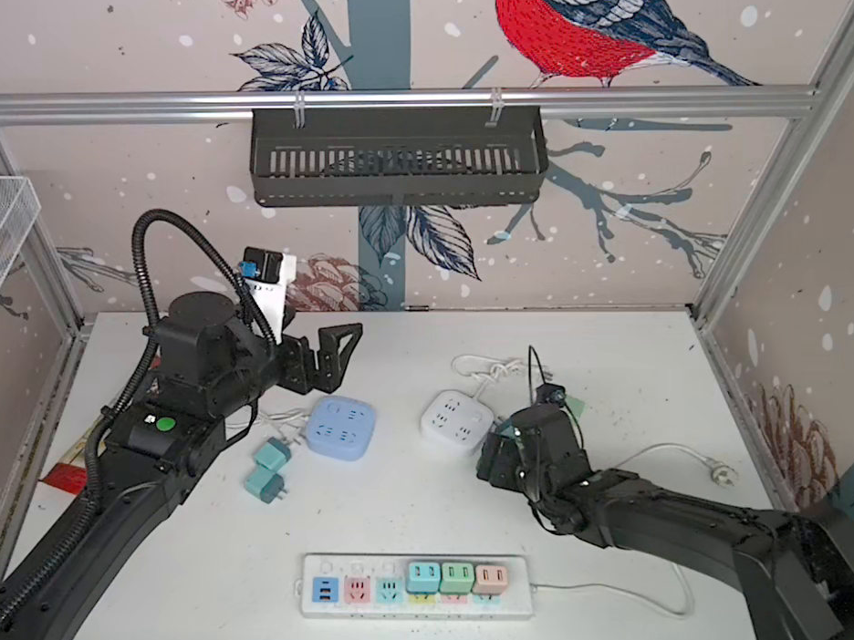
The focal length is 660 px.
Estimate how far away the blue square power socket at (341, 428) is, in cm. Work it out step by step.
Physical span ≈ 10.9 cm
Endpoints: (307, 424), (375, 433)
Span in the image = √((375 - 307)² + (433 - 424)²) = 69 px
Depth = focal length · physical span / span in the image = 660 · 10.9 / 69 = 104.3 cm
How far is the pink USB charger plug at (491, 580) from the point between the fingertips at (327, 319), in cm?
38.9
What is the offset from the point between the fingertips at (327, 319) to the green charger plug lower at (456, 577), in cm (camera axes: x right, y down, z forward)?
16.0, 31.8, 8.0
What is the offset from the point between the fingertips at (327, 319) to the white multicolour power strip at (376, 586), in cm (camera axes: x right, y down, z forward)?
6.0, 34.3, 12.1
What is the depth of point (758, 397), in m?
1.110
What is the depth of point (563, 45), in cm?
91.7
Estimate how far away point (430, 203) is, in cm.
111.5
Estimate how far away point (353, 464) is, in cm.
102.4
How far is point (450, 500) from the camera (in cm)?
99.0
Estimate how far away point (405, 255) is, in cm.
119.1
